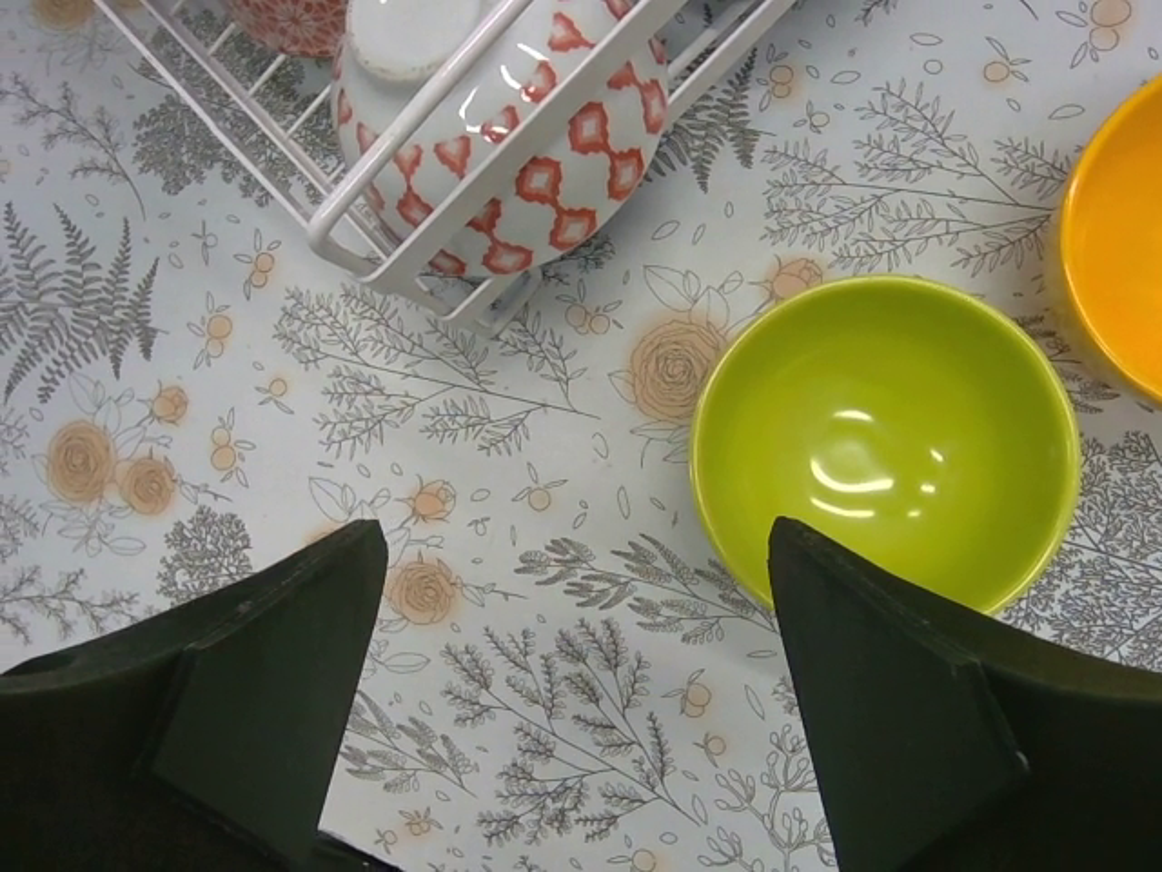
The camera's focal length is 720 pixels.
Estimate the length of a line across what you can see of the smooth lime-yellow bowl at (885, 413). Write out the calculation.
Physical span ~ 10.8 cm
Edges: (692, 435), (1079, 448)
Span in the image = sqrt((1079 - 692)**2 + (448 - 435)**2) = 387 px
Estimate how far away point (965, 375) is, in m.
0.22
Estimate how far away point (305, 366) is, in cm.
31.9
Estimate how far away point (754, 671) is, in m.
0.27
